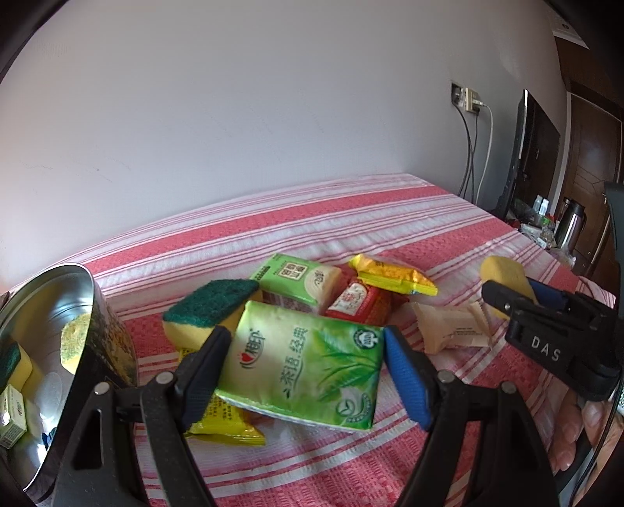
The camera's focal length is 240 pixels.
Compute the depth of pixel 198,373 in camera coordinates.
7.4 cm, roughly.

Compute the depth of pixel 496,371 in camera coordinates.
12.8 cm, roughly.

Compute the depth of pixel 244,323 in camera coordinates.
10.7 cm, roughly.

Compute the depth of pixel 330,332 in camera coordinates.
10.4 cm, roughly.

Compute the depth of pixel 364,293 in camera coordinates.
17.4 cm, roughly.

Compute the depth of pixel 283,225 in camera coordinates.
32.2 cm, roughly.

